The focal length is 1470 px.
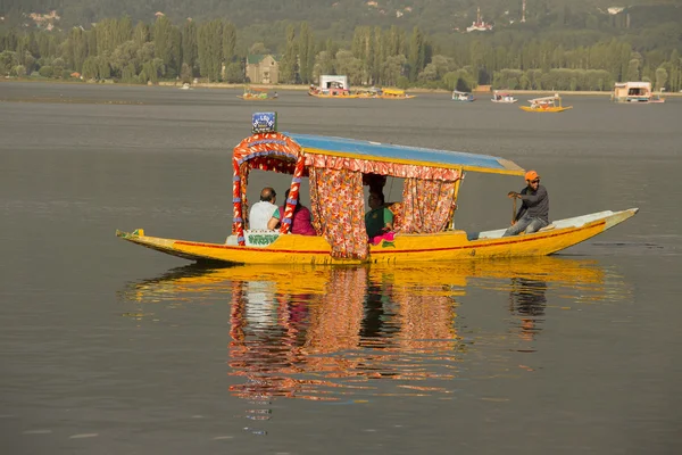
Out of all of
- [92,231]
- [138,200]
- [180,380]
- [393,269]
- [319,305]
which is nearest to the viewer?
[180,380]

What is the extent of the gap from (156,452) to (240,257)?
15472 mm

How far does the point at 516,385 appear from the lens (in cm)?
2227

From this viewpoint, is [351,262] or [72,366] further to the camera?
[351,262]

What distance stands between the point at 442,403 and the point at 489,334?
18.6ft

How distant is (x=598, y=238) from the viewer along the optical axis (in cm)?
4356

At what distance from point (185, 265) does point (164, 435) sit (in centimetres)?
1625

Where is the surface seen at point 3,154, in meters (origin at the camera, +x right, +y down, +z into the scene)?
(-17.93, -3.90, 78.31)

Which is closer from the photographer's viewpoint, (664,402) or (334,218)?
(664,402)

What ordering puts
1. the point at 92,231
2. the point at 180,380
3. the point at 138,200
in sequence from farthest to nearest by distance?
the point at 138,200 > the point at 92,231 > the point at 180,380

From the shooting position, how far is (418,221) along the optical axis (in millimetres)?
35531

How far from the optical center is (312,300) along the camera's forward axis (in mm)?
29594

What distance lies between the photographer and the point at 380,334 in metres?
26.0

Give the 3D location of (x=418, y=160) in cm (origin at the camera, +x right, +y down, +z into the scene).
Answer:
(185, -158, 3494)

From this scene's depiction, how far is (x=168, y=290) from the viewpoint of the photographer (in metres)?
31.2

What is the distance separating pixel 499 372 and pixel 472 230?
20.8 meters

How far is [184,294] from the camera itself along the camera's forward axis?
101ft

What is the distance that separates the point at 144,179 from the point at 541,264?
2992 cm

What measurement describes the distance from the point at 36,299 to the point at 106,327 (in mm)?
3628

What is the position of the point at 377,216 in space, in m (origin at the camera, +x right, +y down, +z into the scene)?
(0.89, -0.26, 35.38)

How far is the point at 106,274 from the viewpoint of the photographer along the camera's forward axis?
111 feet

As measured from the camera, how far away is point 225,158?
79250mm

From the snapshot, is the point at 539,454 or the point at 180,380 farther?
the point at 180,380
